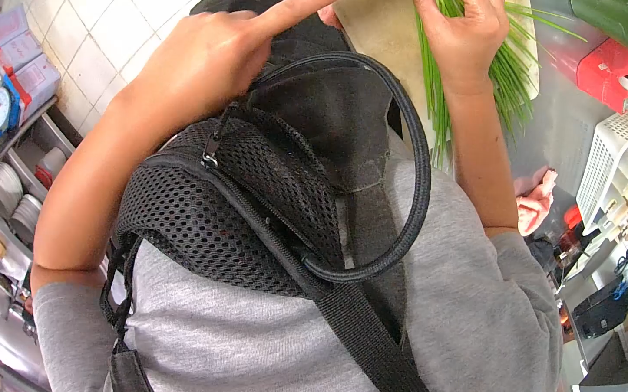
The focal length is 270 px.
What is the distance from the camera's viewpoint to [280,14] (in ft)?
0.463

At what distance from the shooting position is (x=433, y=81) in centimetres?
25.0

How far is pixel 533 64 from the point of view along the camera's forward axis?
0.746ft

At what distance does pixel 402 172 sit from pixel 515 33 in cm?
24.2

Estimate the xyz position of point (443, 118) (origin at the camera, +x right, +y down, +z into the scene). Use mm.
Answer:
(151, -91, 278)

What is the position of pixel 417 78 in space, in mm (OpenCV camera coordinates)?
(110, -127, 253)

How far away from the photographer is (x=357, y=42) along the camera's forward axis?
22.2cm

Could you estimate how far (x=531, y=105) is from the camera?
0.885 feet

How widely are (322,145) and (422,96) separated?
14.2 cm

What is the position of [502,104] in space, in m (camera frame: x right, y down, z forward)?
(0.243, -0.119, 0.270)

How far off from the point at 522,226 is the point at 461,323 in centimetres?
47.0

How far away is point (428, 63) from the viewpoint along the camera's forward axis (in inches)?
9.23

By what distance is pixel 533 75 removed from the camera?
0.236 meters

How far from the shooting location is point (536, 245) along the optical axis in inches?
22.37

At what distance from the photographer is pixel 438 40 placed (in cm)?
18.3
